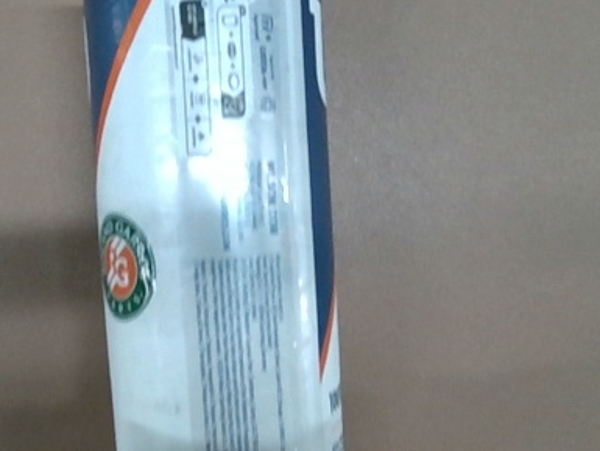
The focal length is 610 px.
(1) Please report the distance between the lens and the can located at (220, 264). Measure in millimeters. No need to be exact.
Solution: about 153 mm
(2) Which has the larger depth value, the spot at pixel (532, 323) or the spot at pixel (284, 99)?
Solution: the spot at pixel (532, 323)
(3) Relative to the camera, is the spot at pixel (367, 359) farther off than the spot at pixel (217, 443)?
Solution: yes
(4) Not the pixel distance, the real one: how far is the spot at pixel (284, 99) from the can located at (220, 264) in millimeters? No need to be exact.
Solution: about 46 mm
